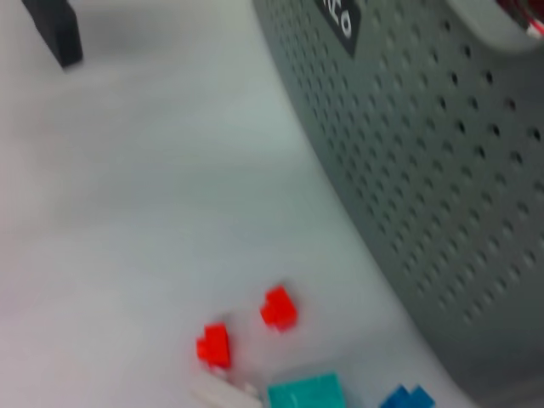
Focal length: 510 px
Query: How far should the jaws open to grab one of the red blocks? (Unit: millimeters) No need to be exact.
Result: 17 mm.
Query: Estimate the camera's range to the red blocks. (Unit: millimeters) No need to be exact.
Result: 243 mm.
